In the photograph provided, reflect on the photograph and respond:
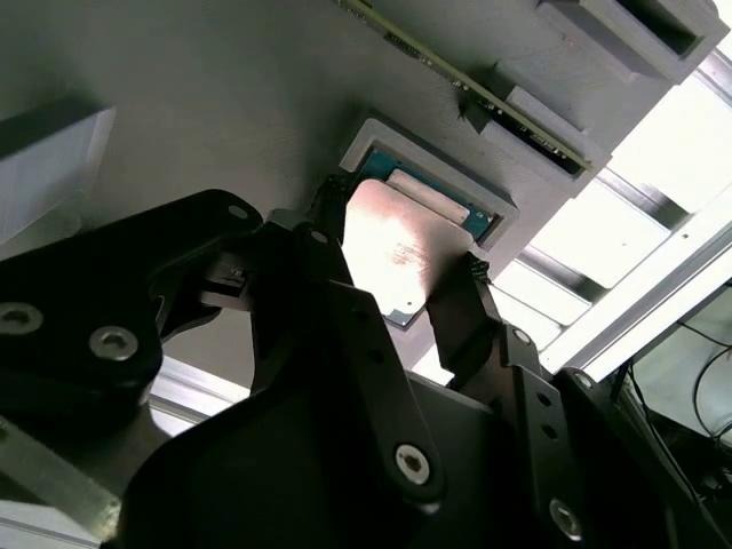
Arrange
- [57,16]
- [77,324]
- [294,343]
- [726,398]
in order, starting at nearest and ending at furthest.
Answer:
[77,324] < [294,343] < [57,16] < [726,398]

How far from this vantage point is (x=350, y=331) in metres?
0.08

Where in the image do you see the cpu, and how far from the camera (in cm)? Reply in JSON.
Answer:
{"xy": [389, 246], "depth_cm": 14.5}

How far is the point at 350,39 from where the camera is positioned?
0.420 feet

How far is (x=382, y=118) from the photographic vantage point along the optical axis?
0.14m

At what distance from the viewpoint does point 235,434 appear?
0.207 ft

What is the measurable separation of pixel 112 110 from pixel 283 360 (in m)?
0.10

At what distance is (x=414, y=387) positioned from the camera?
8.6 cm

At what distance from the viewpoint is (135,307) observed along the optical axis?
0.07 metres

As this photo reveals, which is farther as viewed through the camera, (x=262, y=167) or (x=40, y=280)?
(x=262, y=167)

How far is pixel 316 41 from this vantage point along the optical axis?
129mm

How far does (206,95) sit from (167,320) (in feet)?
0.25

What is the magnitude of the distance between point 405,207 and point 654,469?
89 mm

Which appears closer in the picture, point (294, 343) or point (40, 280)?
point (40, 280)

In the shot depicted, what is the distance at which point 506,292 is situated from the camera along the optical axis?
18.4cm

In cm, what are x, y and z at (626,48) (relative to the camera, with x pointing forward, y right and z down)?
(11.2, 6.5, -5.6)

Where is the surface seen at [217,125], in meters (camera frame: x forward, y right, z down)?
(0.142, -0.046, -0.046)

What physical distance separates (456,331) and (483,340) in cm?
1.1
